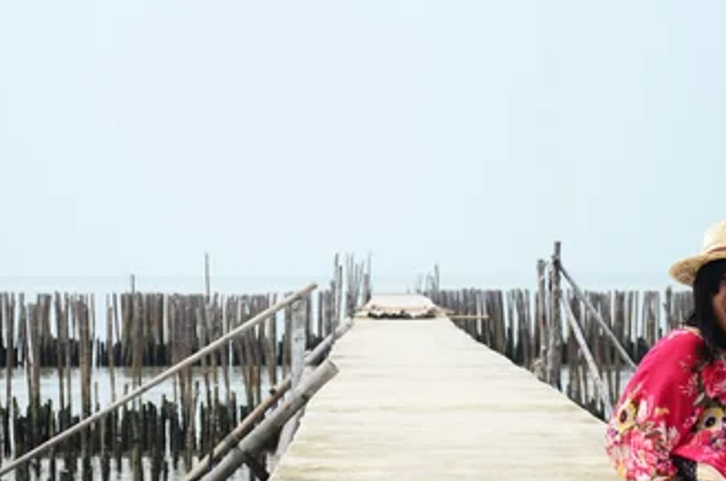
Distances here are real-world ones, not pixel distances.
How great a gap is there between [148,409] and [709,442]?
34.3ft

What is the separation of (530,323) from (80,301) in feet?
21.2

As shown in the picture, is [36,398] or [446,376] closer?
[446,376]

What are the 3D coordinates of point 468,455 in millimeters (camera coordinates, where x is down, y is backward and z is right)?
(903, -6516, 445)

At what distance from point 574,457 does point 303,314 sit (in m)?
4.18

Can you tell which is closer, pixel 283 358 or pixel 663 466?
pixel 663 466

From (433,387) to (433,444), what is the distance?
2.89 metres

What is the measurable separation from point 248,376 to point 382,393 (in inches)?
282

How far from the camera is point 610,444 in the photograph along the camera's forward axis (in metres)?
3.82

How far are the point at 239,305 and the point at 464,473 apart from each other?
14.7 m

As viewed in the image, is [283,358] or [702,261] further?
[283,358]

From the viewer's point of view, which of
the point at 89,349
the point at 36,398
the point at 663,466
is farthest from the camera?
the point at 89,349

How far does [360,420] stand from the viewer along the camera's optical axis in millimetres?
7880

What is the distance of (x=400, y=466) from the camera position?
20.3 feet

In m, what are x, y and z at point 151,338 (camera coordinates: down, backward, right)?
(1.41, -22.43, -3.04)

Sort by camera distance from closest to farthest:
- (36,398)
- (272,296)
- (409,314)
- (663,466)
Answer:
(663,466) → (36,398) → (409,314) → (272,296)

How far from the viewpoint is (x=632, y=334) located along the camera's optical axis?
22.2 m

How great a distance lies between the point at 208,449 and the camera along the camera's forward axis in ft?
41.6

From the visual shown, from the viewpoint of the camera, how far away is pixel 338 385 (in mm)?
10071

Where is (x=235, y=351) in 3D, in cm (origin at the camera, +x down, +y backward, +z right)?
(169, -2365, -194)

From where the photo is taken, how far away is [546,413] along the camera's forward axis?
8.08 metres

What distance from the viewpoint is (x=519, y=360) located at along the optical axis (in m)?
22.6

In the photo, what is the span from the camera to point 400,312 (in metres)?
20.6
